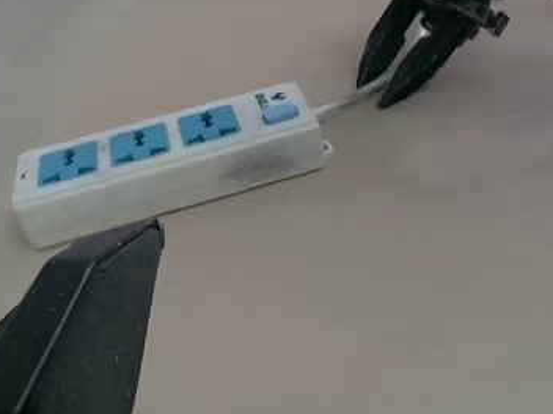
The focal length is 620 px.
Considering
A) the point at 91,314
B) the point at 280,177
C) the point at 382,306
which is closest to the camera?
the point at 91,314

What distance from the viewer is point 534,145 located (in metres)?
0.348

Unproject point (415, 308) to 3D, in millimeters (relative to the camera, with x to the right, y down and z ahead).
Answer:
(61, 45, 272)

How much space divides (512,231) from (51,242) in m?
0.243

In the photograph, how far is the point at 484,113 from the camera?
37.6 cm

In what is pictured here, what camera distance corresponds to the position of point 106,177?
0.336 metres

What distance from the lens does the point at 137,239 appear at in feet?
0.297

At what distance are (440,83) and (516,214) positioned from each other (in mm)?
131

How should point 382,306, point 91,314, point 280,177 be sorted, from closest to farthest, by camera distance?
point 91,314 < point 382,306 < point 280,177

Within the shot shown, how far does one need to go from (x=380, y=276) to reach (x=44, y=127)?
0.878 ft

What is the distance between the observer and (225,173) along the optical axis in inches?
13.63

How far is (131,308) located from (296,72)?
1.218 ft

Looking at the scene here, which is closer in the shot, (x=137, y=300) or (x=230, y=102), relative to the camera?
(x=137, y=300)

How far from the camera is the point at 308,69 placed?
1.450 feet

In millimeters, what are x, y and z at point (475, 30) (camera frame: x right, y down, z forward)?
(123, -109, 375)

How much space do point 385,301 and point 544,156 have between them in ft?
0.452

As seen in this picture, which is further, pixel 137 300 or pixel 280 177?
pixel 280 177

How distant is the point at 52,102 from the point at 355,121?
226 mm

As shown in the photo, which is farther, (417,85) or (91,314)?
(417,85)

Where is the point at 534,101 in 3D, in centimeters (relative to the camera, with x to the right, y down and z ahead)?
(16.2, -6.7, 37.9)

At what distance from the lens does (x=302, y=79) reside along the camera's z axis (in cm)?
43.4

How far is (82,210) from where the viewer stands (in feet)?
1.118

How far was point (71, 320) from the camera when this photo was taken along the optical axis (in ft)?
0.226
